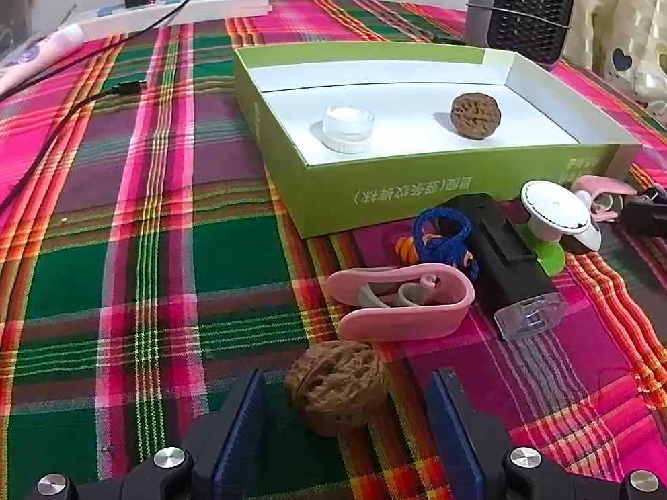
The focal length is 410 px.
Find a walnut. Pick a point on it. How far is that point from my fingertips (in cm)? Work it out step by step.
Where the fingertips would meet: pixel (345, 380), depth ≈ 13.1 cm
Walnut: pixel (337, 384), depth ≈ 10.7 cm
Ahead = object depth - fingertip depth = 10.7 - 13.1 = -2.4 cm
Right of the fingertips ≈ -0.2 cm
Down from the fingertips ≈ -0.5 cm
Straight-line distance = √(ahead² + right² + down²) = √((-2.4)² + (-0.2)² + (-0.5)²) = 2.5 cm
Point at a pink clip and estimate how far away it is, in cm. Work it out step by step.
Location: (419, 302)
Edge pixels: (398, 268), (404, 340)
Size in the image = √((404 - 398)² + (340 - 268)²) = 72 px
True size ≈ 2.5 cm
Distance from the camera = focal length × true size / size in the image = 410 × 2.5 / 72 = 14.2 cm
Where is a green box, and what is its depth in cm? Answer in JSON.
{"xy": [284, 84], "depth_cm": 25.7}
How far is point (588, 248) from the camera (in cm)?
19.3
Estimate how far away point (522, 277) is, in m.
0.15
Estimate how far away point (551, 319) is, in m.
0.15
